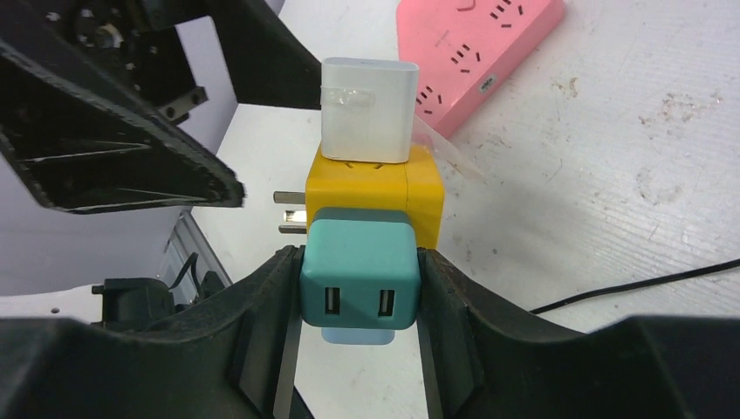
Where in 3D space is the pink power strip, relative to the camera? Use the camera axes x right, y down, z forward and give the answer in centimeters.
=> (7.9, -13.2, 29.4)
